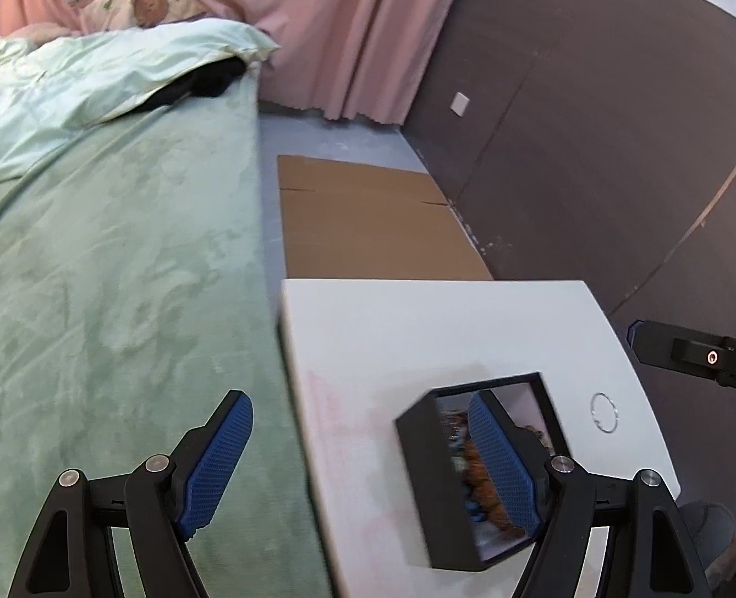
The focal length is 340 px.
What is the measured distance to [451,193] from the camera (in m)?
1.319

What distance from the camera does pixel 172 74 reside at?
40.9 cm

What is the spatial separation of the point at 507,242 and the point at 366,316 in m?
0.911

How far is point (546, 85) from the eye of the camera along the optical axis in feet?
2.621

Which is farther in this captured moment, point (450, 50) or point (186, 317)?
point (450, 50)

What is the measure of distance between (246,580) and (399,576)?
0.095 metres

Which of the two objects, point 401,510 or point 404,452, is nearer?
point 401,510

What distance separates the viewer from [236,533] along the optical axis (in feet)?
0.508

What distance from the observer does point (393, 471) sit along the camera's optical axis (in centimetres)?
21.0

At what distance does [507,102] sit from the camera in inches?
38.06

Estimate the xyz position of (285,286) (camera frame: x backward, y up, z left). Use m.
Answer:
(-0.279, 0.011, 0.069)

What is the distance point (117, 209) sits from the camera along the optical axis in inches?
10.73

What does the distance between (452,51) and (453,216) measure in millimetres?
795

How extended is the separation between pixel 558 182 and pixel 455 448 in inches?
35.44

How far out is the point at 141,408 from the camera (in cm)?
17.9

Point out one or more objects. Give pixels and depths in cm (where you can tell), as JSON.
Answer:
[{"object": "green sheet", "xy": [81, 306], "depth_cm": 20.0}, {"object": "dark wall", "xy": [603, 114], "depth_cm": 64.0}, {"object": "white table", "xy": [411, 339], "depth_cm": 28.6}, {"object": "clear bangle", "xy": [604, 412]}, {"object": "pale duvet", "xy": [53, 86]}, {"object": "black open jewelry box", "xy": [438, 493], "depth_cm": 17.4}]

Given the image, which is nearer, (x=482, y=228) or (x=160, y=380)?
(x=160, y=380)

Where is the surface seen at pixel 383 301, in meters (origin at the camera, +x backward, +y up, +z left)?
(-0.303, -0.003, -0.014)
